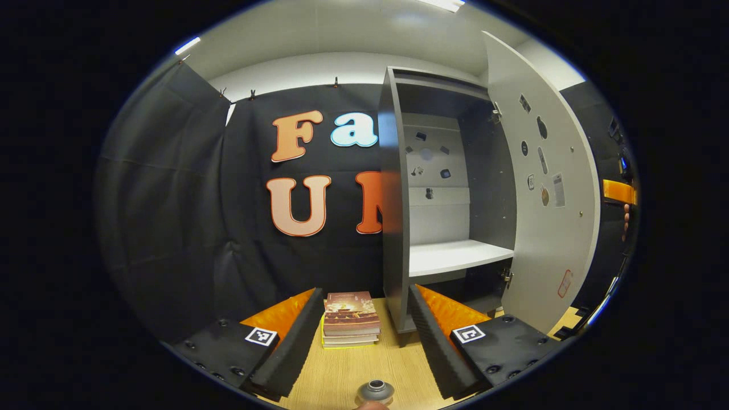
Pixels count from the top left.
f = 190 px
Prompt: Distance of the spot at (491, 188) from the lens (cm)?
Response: Around 52.8cm

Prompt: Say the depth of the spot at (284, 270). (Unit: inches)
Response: Around 30.5in

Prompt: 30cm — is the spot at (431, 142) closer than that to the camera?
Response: No

